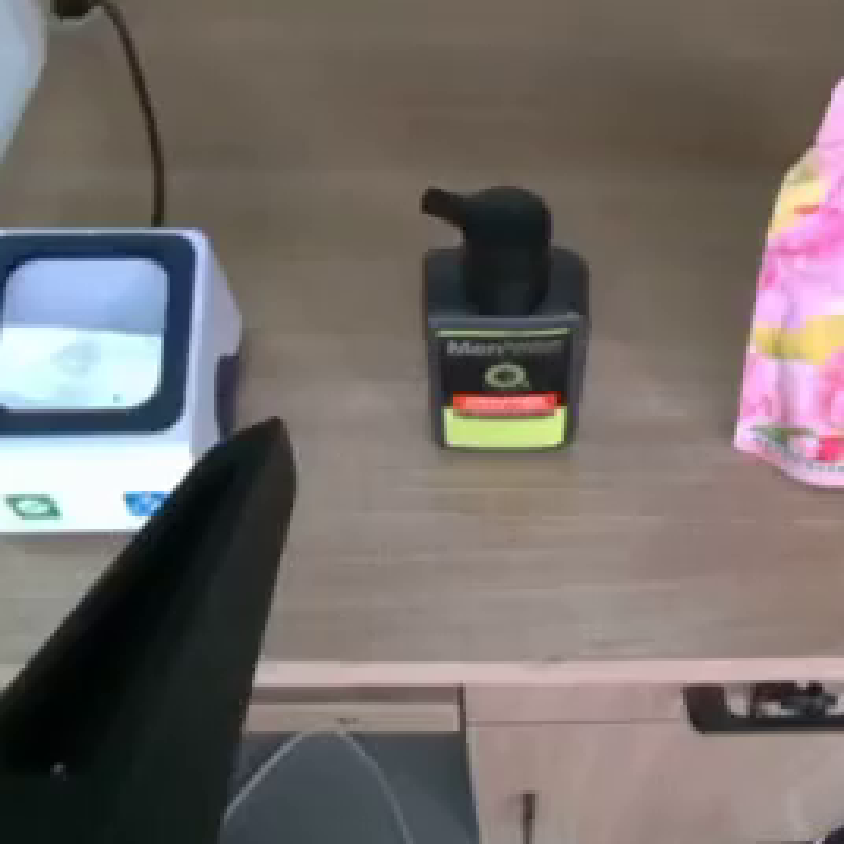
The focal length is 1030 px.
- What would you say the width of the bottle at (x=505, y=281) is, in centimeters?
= 6.2
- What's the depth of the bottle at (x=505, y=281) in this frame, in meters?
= 0.382
